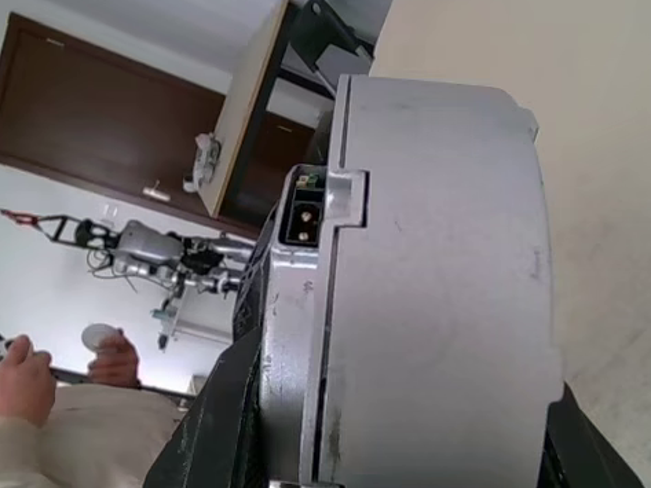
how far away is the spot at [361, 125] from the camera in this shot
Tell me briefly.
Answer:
8.1 centimetres from the camera.
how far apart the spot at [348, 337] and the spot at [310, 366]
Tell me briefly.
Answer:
Best guess: 0.6 centimetres.
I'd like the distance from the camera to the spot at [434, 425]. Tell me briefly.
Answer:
About 6.3 centimetres from the camera.
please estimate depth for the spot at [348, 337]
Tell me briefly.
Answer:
I'd say 6.4 centimetres.
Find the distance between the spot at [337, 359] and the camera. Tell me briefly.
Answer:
I'd estimate 6.4 centimetres.
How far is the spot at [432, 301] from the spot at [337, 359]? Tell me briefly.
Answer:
Estimated: 1.3 centimetres.
